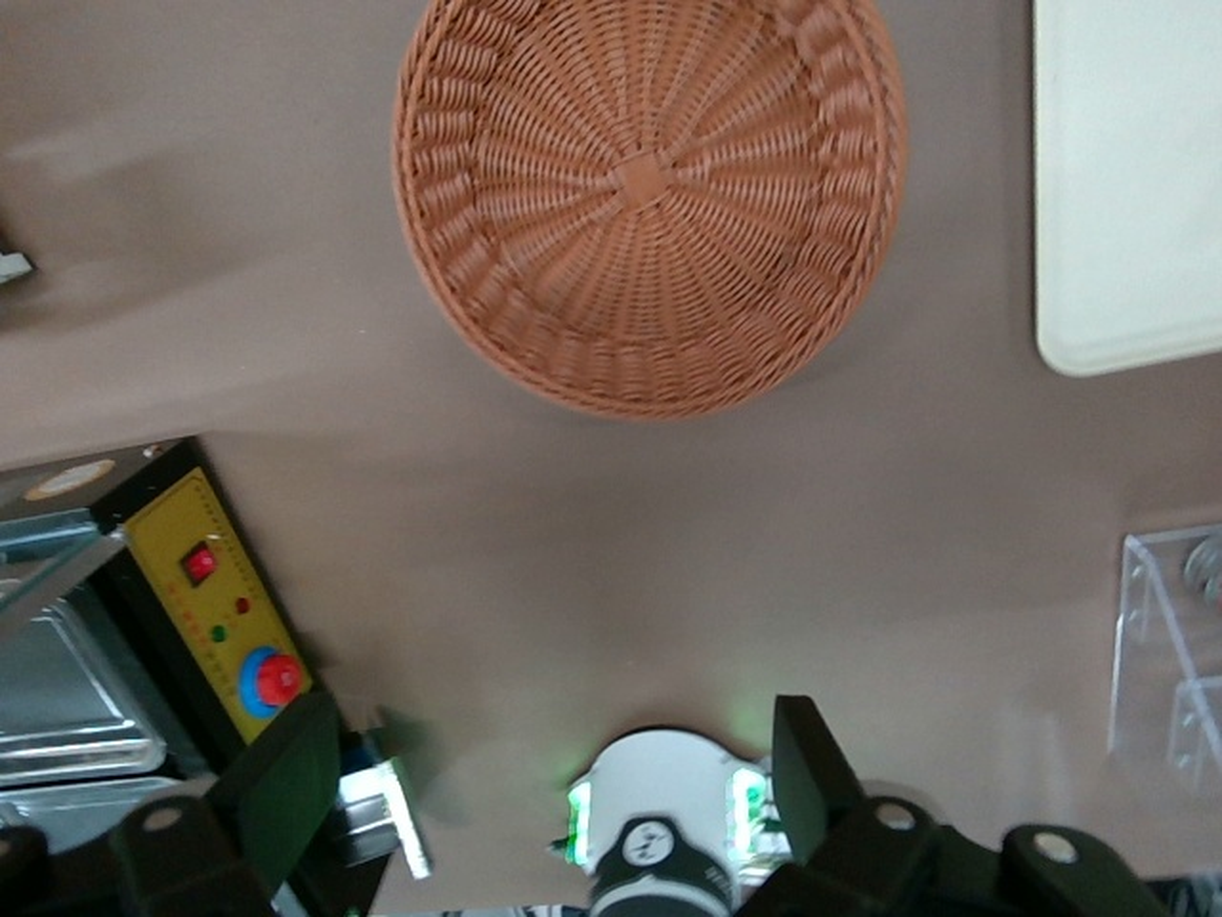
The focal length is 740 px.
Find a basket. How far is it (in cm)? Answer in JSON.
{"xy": [652, 190], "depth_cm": 46.3}
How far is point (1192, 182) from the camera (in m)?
0.45
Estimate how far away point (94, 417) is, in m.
0.59
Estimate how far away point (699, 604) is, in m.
0.62
